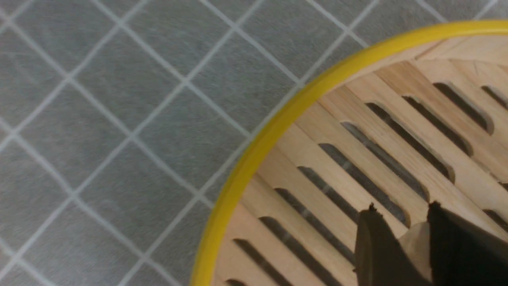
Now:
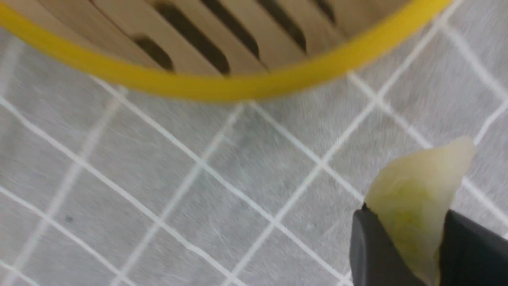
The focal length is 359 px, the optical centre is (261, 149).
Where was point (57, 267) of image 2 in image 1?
out of view
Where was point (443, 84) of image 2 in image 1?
out of view
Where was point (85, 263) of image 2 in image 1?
out of view
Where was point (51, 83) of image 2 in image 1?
out of view
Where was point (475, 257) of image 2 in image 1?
on the gripper
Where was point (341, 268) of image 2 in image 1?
out of view
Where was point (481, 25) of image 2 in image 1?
out of view
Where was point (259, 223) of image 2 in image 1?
out of view
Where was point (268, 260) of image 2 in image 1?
out of view
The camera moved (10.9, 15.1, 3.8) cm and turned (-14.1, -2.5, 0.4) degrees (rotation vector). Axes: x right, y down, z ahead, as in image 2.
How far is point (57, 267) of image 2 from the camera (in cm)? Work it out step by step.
Same point in image 1: out of view, so can't triangulate
Depth by eye ≈ 21.1 cm
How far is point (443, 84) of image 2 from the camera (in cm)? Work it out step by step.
Same point in image 1: out of view, so can't triangulate
Depth by eye ≈ 17.3 cm
